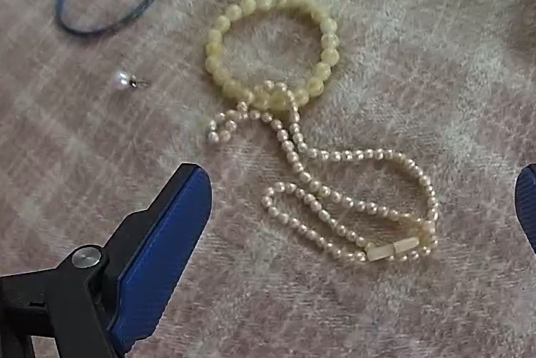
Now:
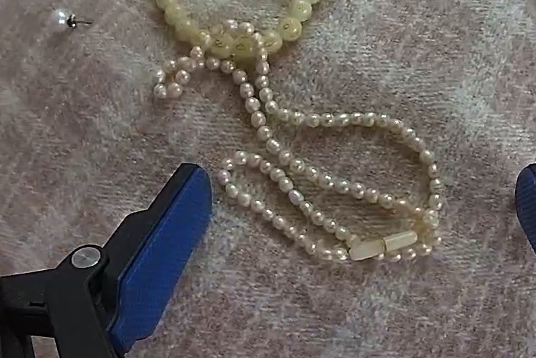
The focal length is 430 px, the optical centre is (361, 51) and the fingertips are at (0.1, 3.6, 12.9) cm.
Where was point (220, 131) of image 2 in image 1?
[262, 167]
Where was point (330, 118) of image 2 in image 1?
[348, 154]
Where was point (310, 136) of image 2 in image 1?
[334, 169]
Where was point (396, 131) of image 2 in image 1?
[400, 162]
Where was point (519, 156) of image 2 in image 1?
[499, 178]
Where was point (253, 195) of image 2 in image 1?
[290, 215]
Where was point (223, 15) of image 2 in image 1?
[260, 77]
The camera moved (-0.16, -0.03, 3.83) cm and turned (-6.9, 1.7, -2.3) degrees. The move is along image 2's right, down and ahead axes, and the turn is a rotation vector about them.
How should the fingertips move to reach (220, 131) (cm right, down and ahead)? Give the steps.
In image 1: (262, 167)
Lens distortion: small
Without the rotation = (262, 167) rotated by (6.9, -1.7, 2.3) degrees = (248, 109)
Parallax in x = 248 - 220 = 28 px
Pixels from centre = 248 - 361 = -113 px
Depth = (focal length * move right - pixels from centre * move ahead) / parallax = (430 * (-0.16) - (-113) * 3.83) / 28 = (-68.8 - (-432.79)) / 28 = 363.99 / 28 = 13.0 cm
Right of the camera ≈ -4.5 cm
Down from the camera ≈ 2.6 cm
From the fingertips = (right, down, depth) - fingertips = (-4.5, 2.6, 13.0) - (0.1, 3.6, 12.9) = (-4.6, -1.0, 0.1) cm
Would closing now pinch that exact spot? maybe
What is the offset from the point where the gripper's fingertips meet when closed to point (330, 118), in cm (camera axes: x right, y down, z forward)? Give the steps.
In image 1: (348, 154)
Lens distortion: too large to triangulate
Estimated depth ≈ 12.3 cm
Right of the camera = (x - centre x) * depth / focal length = (330 - 361) * 12.3 / 430 = -0.9 cm
Down from the camera = (y - centre y) * depth / focal length = (118 - 51) * 12.3 / 430 = 1.9 cm
From the fingertips = (right, down, depth) - fingertips = (-0.9, 1.9, 12.3) - (0.1, 3.6, 12.9) = (-1.0, -1.7, -0.6) cm
Would closing now pinch that exact spot? maybe
